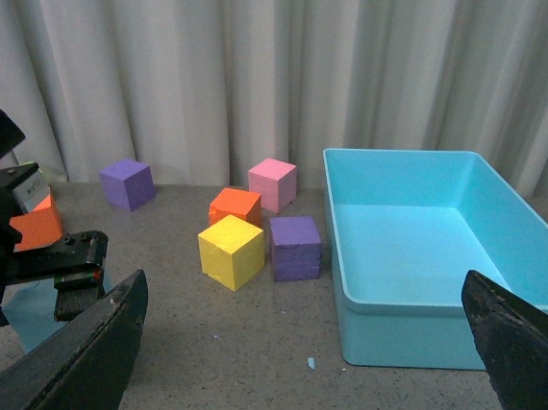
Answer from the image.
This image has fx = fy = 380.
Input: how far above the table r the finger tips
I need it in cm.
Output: 27.6
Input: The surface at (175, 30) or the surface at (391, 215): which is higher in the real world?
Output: surface at (175, 30)
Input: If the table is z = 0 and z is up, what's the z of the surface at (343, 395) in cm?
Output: 0.0
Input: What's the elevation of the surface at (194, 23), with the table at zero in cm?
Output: 28.0
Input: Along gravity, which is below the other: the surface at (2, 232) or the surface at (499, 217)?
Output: surface at (499, 217)
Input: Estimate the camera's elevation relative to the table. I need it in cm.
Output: 34.6
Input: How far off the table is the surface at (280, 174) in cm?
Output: 6.0
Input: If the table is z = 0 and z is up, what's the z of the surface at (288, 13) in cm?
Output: 29.1
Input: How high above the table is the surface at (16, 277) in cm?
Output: 17.6
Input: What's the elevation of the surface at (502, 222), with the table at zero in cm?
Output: 6.0
